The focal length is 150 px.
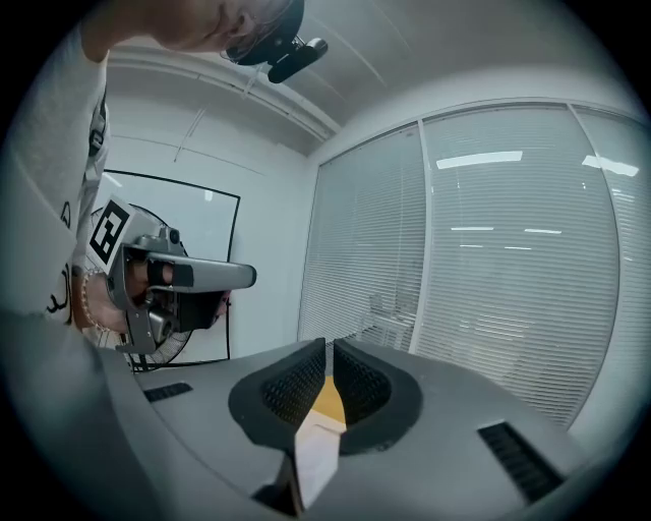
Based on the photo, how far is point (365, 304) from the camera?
0.957 meters

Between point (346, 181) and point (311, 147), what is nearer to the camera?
point (346, 181)

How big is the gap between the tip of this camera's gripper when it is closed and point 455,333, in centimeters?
84.3

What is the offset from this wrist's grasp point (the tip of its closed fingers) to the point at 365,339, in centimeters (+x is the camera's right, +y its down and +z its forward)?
(25.7, 45.6, 80.7)

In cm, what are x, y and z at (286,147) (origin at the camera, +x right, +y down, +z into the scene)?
(-45.5, -127.3, 146.6)

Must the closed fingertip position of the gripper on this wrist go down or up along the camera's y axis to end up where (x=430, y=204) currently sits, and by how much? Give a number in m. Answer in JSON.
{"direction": "up", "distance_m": 0.369}

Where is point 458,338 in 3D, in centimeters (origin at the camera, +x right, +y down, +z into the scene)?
(63.6, 37.7, 56.3)

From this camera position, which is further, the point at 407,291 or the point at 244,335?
the point at 244,335

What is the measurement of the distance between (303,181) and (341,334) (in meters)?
1.598

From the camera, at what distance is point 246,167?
1255 millimetres

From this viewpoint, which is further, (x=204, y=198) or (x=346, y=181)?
(x=346, y=181)

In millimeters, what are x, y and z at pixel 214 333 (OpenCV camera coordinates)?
(-1046, 675, 1160)

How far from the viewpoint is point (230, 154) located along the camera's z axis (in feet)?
3.761

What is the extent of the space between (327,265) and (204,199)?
1.059 metres

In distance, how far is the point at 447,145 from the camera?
2.137 ft

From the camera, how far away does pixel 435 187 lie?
71.5 cm

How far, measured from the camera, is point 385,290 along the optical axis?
34.65 inches

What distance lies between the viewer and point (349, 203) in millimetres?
1163

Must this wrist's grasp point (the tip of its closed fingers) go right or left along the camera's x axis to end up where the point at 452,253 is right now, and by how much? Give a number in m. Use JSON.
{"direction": "right", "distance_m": 0.632}

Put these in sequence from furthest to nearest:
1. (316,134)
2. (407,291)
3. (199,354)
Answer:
(316,134) → (199,354) → (407,291)

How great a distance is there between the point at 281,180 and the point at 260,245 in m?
0.718

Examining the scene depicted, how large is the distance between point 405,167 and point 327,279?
0.994 meters

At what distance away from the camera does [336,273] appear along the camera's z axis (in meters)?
1.173

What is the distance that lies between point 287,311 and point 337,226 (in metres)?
1.036

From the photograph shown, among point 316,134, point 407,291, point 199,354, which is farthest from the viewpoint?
point 316,134

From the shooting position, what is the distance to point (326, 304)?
47.66 inches

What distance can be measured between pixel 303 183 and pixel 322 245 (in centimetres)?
84.5
